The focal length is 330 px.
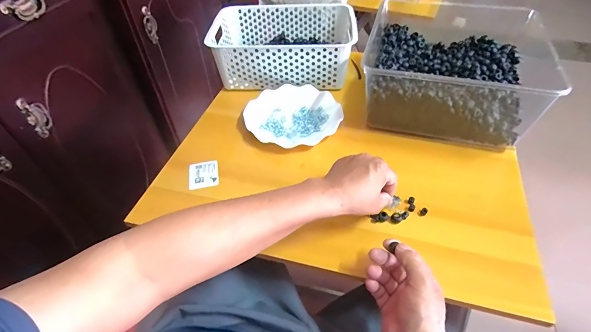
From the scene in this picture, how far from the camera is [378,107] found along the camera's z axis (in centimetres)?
59.3

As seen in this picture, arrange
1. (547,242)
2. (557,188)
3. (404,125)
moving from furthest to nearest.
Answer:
(557,188), (547,242), (404,125)

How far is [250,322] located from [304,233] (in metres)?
0.142

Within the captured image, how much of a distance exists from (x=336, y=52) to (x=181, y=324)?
541 mm

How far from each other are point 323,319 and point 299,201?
265 millimetres

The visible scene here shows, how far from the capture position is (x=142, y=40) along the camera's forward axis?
86.8cm

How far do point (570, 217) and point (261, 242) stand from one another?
1178mm

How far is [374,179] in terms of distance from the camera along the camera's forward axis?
1.435 ft

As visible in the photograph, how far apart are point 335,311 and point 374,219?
172 millimetres

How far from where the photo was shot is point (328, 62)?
26.61 inches

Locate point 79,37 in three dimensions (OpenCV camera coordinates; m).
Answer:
(-0.481, -0.286, 0.741)

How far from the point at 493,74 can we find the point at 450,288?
0.411m

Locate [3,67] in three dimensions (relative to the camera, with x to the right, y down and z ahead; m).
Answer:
(-0.511, -0.173, 0.581)

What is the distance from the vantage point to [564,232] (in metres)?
1.052

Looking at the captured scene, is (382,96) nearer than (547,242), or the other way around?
(382,96)

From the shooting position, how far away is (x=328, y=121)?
2.101 feet

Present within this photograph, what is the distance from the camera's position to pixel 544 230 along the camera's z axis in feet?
3.512

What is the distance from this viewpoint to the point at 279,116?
2.204ft

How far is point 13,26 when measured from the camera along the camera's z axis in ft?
1.890

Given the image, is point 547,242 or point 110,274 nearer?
point 110,274

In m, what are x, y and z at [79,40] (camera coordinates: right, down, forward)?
(-0.482, -0.281, 0.743)

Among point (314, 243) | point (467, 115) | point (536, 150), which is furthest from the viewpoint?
point (536, 150)

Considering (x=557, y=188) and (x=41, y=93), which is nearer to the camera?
(x=41, y=93)
